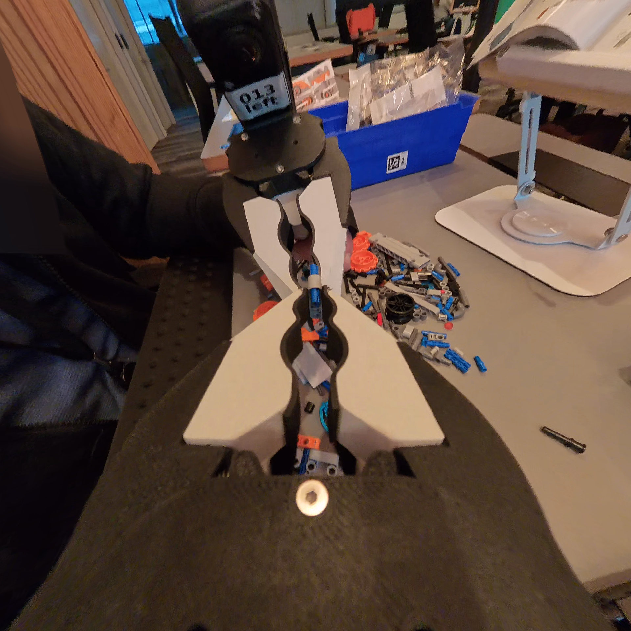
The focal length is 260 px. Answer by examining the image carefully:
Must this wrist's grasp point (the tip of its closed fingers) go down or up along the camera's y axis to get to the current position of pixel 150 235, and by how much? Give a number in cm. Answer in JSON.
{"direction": "up", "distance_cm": 9.9}

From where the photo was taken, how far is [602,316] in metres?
0.259

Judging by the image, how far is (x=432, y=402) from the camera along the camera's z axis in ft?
0.240

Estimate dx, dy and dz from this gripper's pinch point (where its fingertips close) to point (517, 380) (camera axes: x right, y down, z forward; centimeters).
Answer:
(17.6, 7.1, 7.8)

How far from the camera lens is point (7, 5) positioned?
39.8cm

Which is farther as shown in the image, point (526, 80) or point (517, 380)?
point (526, 80)

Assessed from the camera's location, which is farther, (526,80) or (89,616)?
(526,80)

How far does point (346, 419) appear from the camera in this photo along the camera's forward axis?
70mm

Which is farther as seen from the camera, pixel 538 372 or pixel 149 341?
pixel 149 341

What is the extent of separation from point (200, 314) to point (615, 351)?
41.4 cm

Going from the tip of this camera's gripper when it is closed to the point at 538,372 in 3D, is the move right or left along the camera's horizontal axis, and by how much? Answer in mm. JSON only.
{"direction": "right", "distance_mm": 196}

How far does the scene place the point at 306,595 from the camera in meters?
0.039

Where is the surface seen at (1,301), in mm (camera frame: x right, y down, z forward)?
(-244, -11, 206)

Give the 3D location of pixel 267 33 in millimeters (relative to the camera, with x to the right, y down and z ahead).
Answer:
(-24, -142, 133)

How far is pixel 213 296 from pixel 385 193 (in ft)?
1.193

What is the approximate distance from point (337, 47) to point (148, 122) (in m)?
3.799

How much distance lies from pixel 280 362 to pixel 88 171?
0.391 m

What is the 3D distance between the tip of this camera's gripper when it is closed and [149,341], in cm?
24.1

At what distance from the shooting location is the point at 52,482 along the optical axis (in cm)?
19.7

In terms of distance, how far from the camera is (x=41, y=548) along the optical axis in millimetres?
199

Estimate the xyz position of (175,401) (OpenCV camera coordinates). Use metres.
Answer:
(-0.038, 0.023, 0.072)

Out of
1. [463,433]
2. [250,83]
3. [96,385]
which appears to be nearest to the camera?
[463,433]

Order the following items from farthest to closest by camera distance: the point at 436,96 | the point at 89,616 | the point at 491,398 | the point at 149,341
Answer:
the point at 436,96 → the point at 149,341 → the point at 491,398 → the point at 89,616

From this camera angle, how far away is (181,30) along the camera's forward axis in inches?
146.53

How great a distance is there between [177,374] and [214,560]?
252mm

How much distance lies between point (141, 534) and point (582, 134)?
2.628 m

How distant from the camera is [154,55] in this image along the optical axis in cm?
439.1
